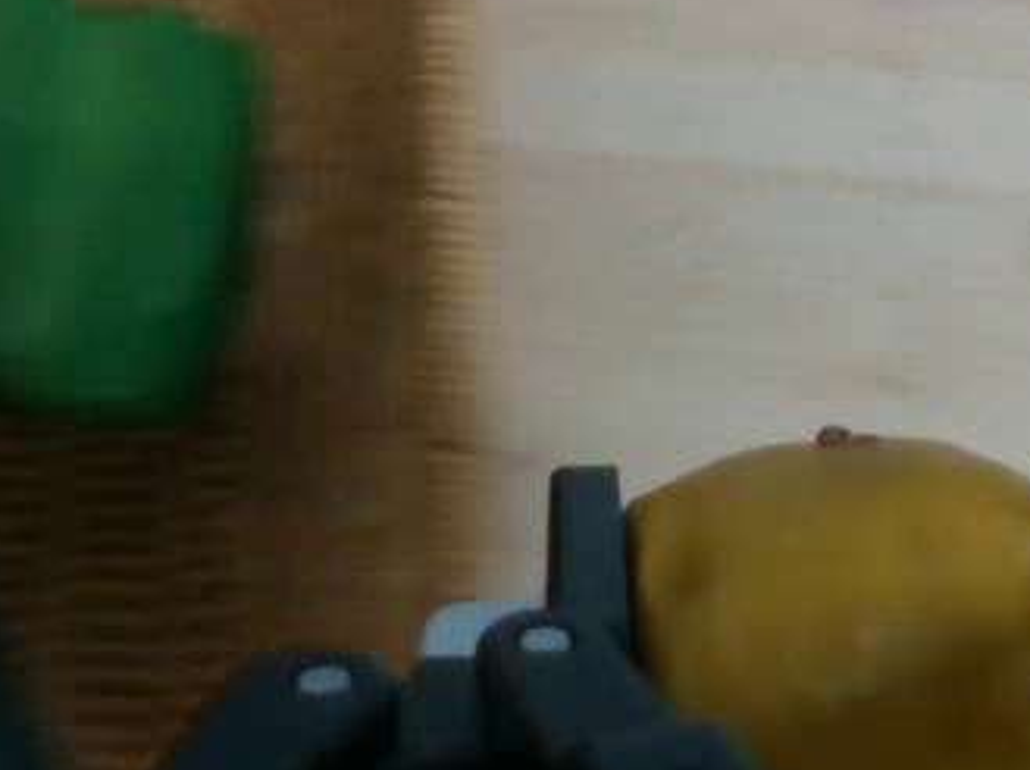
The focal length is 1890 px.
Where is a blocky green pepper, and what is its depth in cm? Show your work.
Location: (76, 133)
Opposite edges: (62, 409), (85, 6)
Apparent size = √((85 - 62)² + (409 - 6)²) = 404 px
True size ≈ 7.3 cm
Depth = focal length × true size / apparent size = 1890 × 7.3 / 404 = 34.2 cm
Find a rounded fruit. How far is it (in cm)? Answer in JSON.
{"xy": [862, 602], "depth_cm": 16.4}
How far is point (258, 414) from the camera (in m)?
0.388
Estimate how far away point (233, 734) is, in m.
0.135
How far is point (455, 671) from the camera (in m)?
0.156
